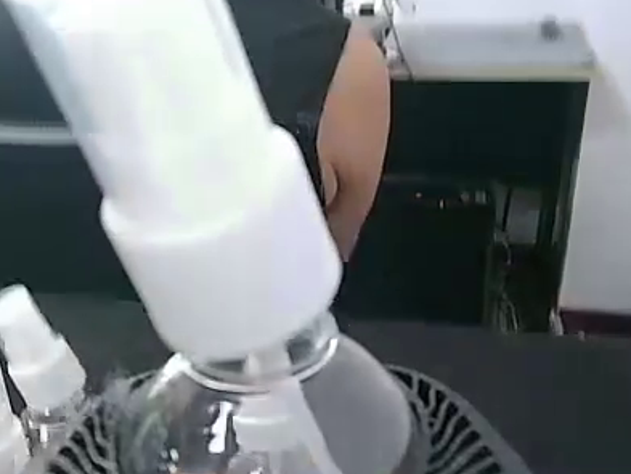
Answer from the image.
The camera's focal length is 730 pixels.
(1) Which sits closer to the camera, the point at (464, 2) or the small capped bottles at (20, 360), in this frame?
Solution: the small capped bottles at (20, 360)
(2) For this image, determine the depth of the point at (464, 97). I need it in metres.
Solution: 1.907 metres
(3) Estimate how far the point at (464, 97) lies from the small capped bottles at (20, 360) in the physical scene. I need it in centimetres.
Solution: 177.3 centimetres
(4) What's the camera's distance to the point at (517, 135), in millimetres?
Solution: 1922 millimetres
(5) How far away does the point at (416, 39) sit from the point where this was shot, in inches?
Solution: 83.5 inches
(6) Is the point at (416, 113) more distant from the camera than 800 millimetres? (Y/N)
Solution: Y
